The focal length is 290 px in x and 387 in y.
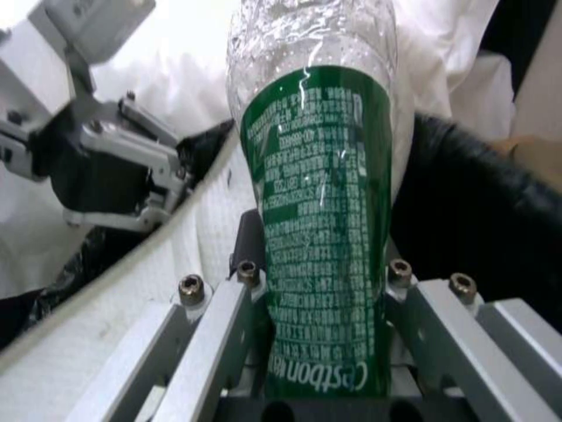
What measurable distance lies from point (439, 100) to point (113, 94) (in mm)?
400

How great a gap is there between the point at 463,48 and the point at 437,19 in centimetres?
6.2

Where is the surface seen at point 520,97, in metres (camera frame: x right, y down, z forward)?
(0.540, -0.195, 0.641)

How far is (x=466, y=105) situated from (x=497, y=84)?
0.104 metres

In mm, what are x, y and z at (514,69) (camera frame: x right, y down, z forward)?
(508, -235, 620)

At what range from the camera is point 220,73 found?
35.3 cm

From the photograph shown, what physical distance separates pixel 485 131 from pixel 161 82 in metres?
0.626

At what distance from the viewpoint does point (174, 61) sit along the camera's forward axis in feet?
1.105

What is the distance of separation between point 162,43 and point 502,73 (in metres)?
0.672

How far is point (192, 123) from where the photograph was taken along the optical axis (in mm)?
345

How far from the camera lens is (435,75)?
1.175ft

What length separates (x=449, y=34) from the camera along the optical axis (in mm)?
509

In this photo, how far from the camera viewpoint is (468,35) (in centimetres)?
51.9

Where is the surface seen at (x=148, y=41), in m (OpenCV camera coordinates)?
(-0.159, -0.152, 0.334)

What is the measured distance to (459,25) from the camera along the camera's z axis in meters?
0.516

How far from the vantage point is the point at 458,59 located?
498 millimetres

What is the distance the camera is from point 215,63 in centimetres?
35.2

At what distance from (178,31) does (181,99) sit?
0.071 metres
